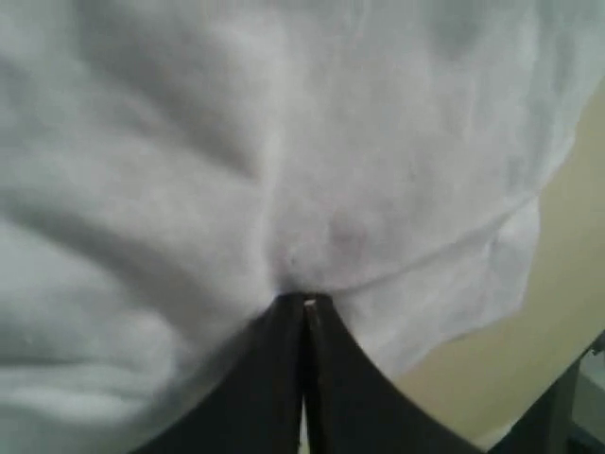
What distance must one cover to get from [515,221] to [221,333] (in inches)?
4.17

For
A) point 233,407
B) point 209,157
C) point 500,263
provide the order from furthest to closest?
point 500,263 > point 209,157 > point 233,407

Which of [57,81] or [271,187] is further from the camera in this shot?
[271,187]

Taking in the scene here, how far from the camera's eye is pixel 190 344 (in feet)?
0.355

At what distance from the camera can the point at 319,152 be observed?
0.106 m

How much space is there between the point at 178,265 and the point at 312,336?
0.031 m

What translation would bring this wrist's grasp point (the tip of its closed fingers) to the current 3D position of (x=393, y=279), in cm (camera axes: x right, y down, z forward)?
(2.6, -1.0, 1.8)

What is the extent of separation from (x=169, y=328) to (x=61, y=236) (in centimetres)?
3.3

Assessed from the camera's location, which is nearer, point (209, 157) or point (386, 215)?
point (209, 157)

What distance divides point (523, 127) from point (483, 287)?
59 millimetres

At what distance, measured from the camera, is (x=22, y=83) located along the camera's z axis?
7.0 centimetres

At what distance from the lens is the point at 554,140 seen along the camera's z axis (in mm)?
143

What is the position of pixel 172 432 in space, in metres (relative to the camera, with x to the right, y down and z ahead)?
(-0.017, 0.030, 0.063)

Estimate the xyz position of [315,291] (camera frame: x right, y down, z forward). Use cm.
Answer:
(0.4, 2.2, 12.0)

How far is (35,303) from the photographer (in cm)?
8.4

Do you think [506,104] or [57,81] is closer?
[57,81]

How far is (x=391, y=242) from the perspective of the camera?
5.03 inches

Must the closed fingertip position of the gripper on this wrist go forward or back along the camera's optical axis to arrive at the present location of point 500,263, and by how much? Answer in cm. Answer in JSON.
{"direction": "forward", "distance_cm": 4.5}

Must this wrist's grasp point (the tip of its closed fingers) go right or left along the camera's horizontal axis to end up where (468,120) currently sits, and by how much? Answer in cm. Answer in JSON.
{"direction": "right", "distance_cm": 4.3}

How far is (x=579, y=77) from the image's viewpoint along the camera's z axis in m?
0.133

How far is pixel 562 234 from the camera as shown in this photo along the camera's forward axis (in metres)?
0.182

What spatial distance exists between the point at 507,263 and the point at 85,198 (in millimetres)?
140

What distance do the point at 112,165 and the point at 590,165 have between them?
0.526ft

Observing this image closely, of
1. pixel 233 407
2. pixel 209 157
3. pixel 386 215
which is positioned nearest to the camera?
pixel 233 407

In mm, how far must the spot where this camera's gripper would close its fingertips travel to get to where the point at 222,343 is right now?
22

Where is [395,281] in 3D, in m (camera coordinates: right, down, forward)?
(0.028, 0.022, 0.139)

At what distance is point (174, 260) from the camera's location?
94mm
